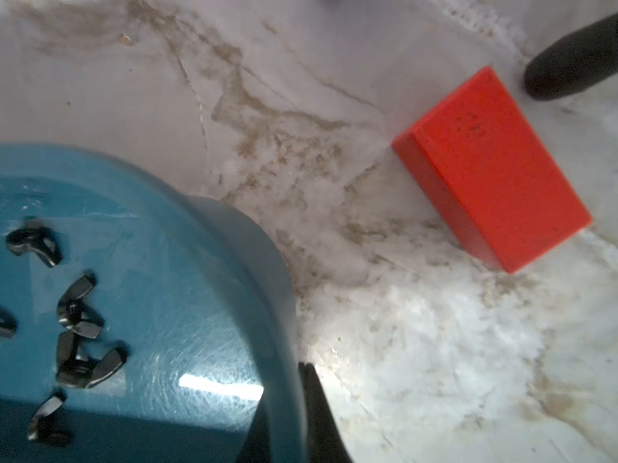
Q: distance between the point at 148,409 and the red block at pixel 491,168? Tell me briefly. About 18.9 cm apart.
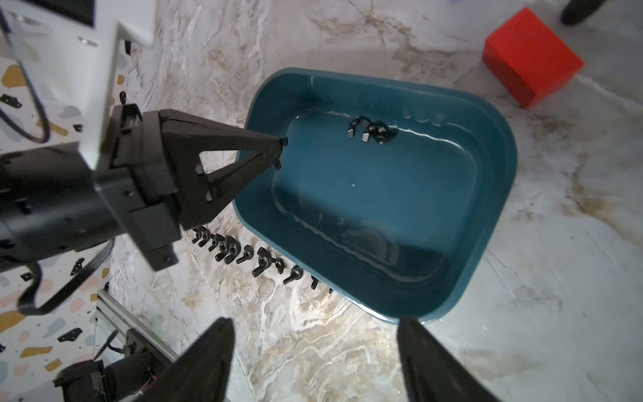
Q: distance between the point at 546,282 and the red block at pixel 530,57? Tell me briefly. About 15.8 cm apart.
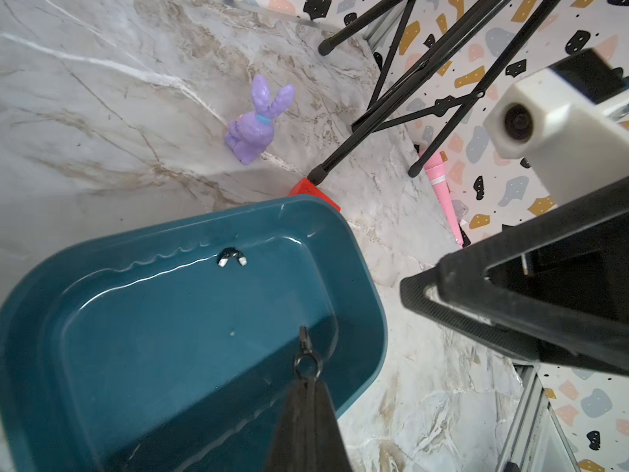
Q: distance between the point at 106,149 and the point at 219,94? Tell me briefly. About 13.1 cm apart.
